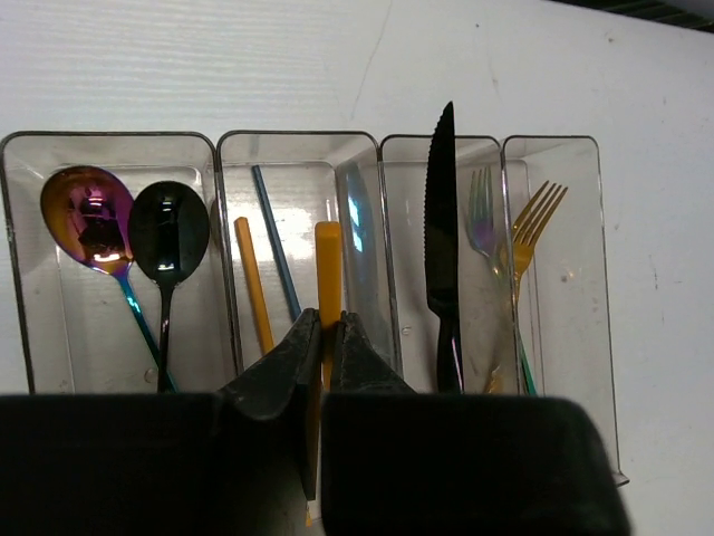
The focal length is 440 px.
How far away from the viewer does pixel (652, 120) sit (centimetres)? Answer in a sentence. From the viewpoint of this photo, pixel (652, 120) is 38.3 cm away.
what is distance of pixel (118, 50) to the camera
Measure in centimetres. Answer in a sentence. From the lens, pixel (118, 50) is about 22.7 cm away.
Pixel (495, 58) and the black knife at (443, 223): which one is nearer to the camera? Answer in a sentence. Between pixel (495, 58) and the black knife at (443, 223), the lens is nearest to the black knife at (443, 223).
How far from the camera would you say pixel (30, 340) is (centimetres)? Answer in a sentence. From the lens, pixel (30, 340) is about 21.4 cm away.
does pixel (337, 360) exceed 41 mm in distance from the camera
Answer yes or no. yes
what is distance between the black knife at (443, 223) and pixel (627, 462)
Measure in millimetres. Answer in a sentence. The straight-line distance between the black knife at (443, 223) and pixel (627, 462) is 302 mm.
